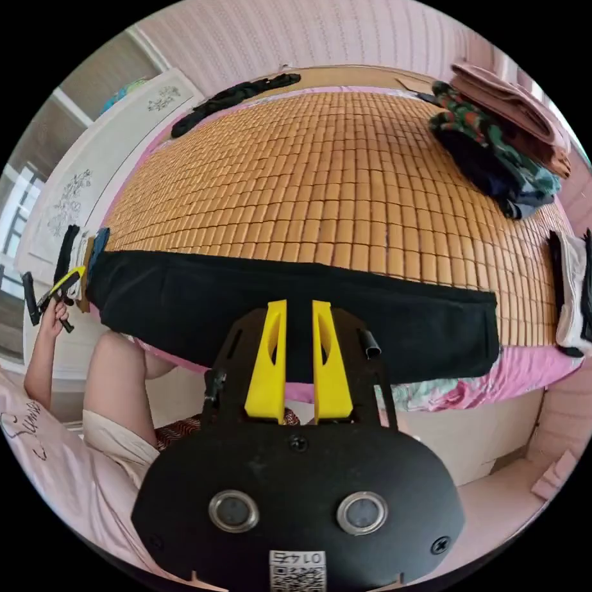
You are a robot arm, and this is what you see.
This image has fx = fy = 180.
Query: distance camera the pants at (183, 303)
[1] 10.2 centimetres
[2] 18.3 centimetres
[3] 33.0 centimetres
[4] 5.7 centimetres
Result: 3
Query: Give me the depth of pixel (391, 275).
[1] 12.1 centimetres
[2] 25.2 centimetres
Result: 2
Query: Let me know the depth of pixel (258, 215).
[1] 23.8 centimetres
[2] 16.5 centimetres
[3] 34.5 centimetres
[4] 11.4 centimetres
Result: 3
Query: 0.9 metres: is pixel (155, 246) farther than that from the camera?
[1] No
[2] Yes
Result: 1
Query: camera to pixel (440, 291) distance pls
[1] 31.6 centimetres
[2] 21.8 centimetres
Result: 2
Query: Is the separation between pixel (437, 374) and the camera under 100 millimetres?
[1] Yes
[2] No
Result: 2
